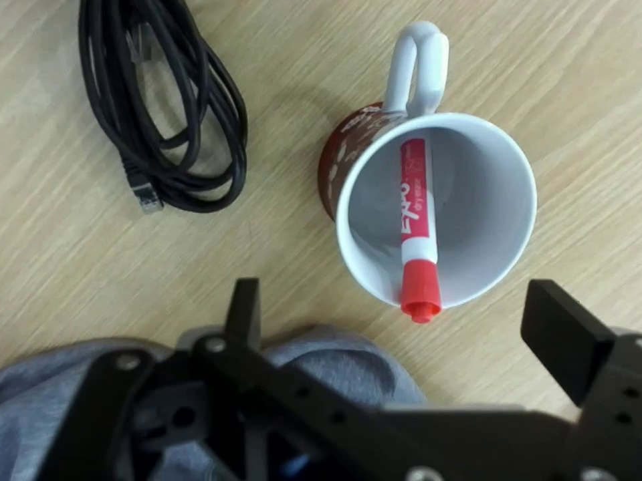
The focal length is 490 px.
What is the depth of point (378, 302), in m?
0.335
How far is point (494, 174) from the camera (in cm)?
24.7
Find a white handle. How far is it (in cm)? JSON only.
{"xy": [423, 42], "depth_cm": 20.3}
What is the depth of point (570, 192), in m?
0.317
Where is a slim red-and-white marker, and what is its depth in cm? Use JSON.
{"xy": [420, 286], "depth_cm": 21.2}
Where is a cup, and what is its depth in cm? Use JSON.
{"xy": [485, 198], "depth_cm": 26.1}
